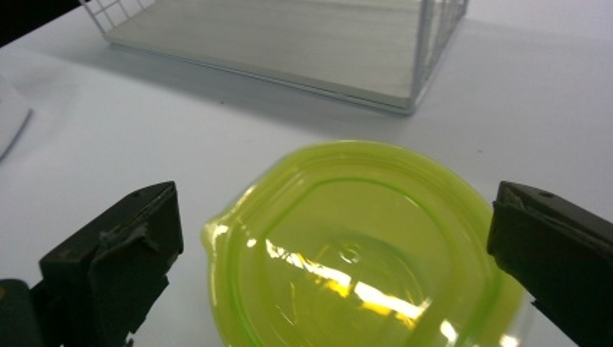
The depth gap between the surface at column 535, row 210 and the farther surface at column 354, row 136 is 159 millimeters.
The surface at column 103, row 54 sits 389 millimeters from the camera.
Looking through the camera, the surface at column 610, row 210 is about 170 millimeters away.
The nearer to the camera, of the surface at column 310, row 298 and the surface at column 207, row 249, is the surface at column 310, row 298.
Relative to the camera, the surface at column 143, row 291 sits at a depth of 71 millimeters.
